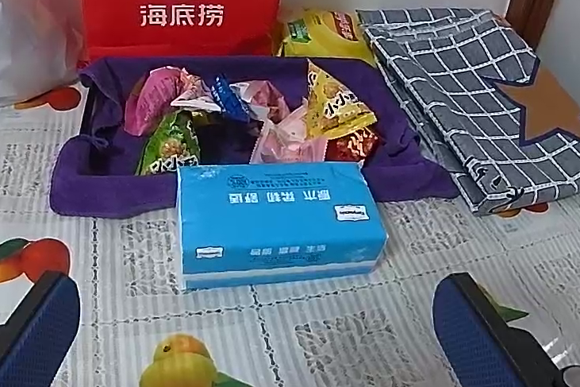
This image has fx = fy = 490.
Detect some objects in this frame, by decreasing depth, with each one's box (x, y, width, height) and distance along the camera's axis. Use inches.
yellow snack bag: [276, 10, 100, 55]; 24.9 in
yellow snack bag: [305, 61, 72, 79]; 18.4 in
pink snack bag: [250, 105, 78, 58]; 18.3 in
pink snack bag: [123, 66, 60, 71]; 18.2 in
purple towel: [50, 56, 407, 162]; 17.0 in
green snack bag: [136, 110, 65, 66]; 16.7 in
blue tissue box: [177, 162, 209, 128]; 13.9 in

